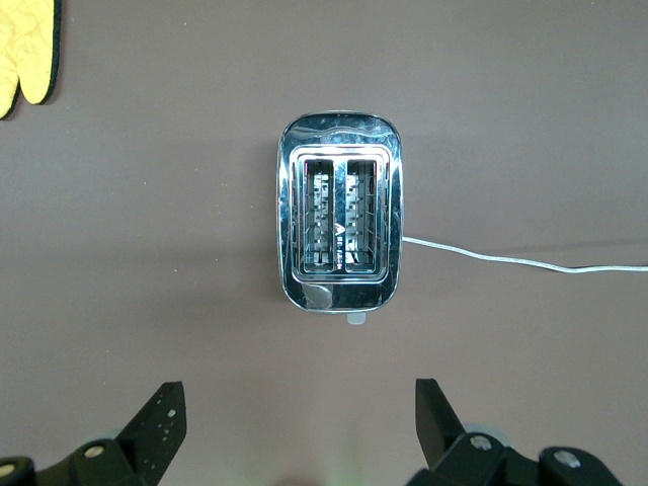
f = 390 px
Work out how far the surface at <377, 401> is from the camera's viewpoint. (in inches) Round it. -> 28 inches
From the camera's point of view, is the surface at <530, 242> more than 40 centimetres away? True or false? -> True
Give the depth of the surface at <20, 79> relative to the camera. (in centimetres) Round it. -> 62 centimetres
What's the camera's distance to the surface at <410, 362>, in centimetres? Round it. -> 70 centimetres
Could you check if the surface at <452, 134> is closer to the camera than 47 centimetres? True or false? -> False
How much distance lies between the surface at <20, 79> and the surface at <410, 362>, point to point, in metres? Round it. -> 0.80 metres
